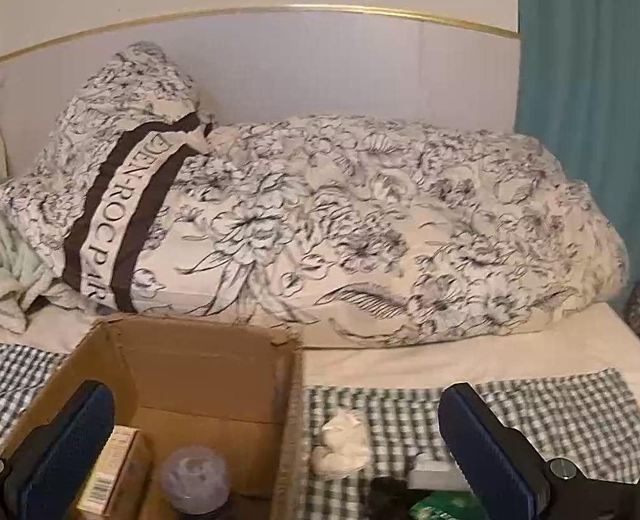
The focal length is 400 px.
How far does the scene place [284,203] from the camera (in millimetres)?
591

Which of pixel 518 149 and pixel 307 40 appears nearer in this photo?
pixel 518 149

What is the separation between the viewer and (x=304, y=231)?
1.882 feet

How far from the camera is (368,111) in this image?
116.4 cm

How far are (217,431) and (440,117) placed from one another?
1101 millimetres

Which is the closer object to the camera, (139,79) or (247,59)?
(139,79)

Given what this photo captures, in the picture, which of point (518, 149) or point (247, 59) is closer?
point (518, 149)

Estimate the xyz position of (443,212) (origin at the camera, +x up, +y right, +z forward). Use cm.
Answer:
(8.6, 22.2, 68.4)

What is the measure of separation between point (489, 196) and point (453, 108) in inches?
22.21

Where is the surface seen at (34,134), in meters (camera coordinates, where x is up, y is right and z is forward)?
(0.522, -1.122, 1.219)

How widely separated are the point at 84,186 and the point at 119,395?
1.125ft

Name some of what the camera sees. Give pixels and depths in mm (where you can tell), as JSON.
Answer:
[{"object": "checked cloth", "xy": [580, 410], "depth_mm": 445}, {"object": "small carton", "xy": [115, 481], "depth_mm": 280}, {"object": "cardboard box", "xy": [189, 398], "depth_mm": 433}, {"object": "clear-lidded jar", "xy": [198, 487]}]

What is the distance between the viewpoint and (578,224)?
673mm

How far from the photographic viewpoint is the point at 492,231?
0.647 m

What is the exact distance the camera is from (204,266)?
524 millimetres

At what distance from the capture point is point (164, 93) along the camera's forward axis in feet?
2.525

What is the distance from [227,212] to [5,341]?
0.472 meters

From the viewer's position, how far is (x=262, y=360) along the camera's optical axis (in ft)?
1.299
